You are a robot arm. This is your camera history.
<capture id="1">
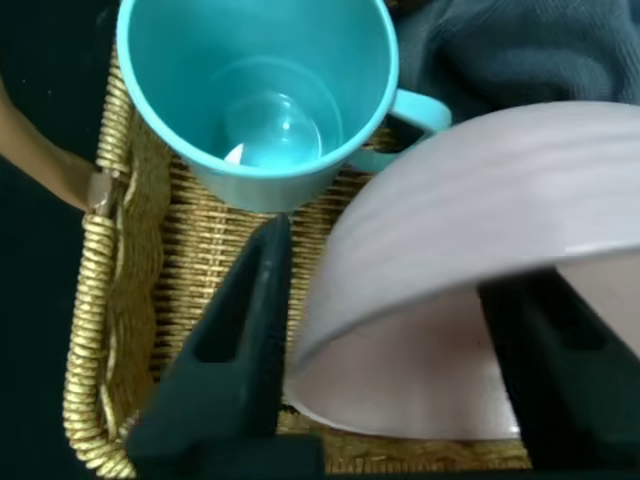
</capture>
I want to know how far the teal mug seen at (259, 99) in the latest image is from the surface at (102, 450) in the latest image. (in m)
around 0.162 meters
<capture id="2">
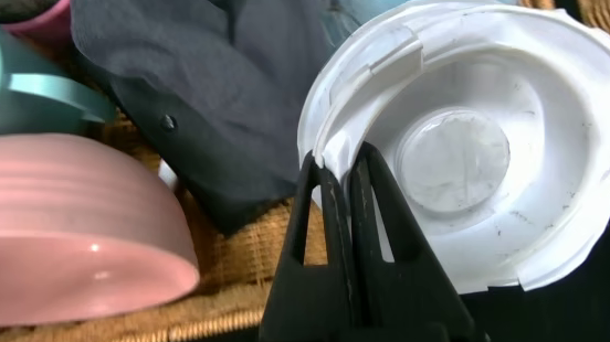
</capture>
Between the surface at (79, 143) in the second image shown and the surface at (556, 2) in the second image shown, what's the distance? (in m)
around 0.362 meters
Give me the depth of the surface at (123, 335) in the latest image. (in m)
around 0.199 meters
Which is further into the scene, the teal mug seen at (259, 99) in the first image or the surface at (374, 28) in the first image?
the teal mug seen at (259, 99) in the first image
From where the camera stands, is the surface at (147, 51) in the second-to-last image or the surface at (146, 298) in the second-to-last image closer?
the surface at (147, 51) in the second-to-last image
